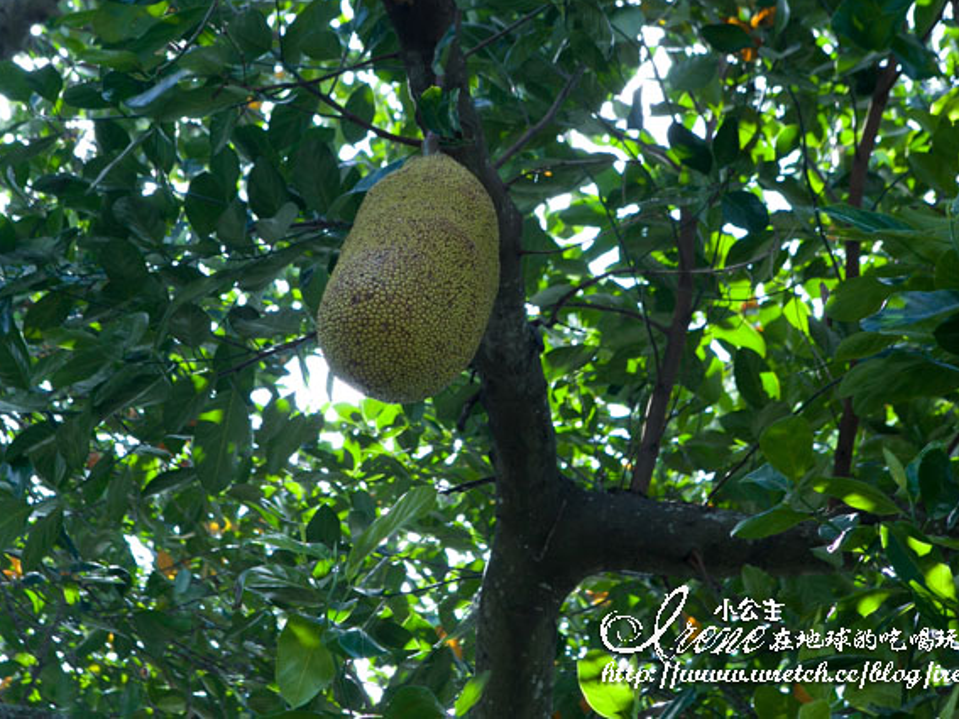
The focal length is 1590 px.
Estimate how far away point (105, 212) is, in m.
2.53
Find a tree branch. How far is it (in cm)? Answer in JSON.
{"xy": [667, 364], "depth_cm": 280.5}
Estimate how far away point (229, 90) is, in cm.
240.2
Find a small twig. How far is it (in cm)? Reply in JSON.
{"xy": [856, 246], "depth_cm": 269.3}
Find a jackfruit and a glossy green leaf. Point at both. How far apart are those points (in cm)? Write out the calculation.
Jackfruit: pixel (411, 283), depth ~ 217.7 cm
Glossy green leaf: pixel (389, 525), depth ~ 198.6 cm
Gap across the image ~ 30.1 cm
Depth gap = 217.7 - 198.6 = 19.1 cm
Distance = sqrt(gap across the image**2 + depth gap**2) = sqrt(30.1**2 + 19.1**2) = 35.6 cm
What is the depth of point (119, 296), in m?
2.52
